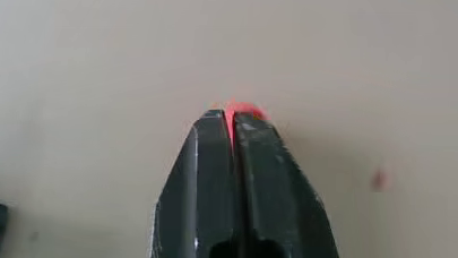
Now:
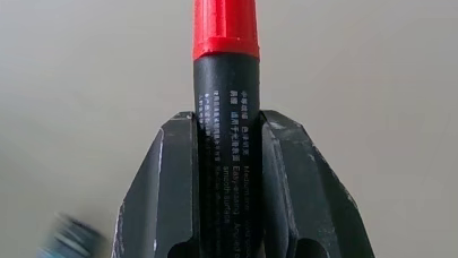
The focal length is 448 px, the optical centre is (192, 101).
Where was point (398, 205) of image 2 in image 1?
[319, 88]
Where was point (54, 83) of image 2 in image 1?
out of view
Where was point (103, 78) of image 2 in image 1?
out of view
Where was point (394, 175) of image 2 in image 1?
[308, 60]
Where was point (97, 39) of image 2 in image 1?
out of view
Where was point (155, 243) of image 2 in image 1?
on the gripper
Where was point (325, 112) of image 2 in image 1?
[220, 16]
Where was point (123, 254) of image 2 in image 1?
on the gripper
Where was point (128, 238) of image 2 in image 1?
on the gripper
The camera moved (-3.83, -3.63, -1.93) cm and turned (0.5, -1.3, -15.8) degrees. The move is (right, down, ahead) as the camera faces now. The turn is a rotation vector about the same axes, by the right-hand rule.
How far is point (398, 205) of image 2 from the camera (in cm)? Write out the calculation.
In image 1: (319, 88)
Lens distortion: small
Without the rotation = (319, 88) rotated by (-0.5, 1.3, 15.8) degrees = (328, 128)
Parallax in y = 128 - 205 = -77 px
Pixels from centre = 128 - 101 = 27 px
Depth = (focal length * move down - pixels from centre * move ahead) / parallax = (448 * (-3.63) - 27 * (-1.93)) / (-77) = (-1626.24 - (-52.11)) / (-77) = -1574.13 / (-77) = 20.4 cm
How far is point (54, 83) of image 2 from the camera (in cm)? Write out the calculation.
In image 1: out of view, so can't triangulate
Estimated depth ≈ 21.8 cm
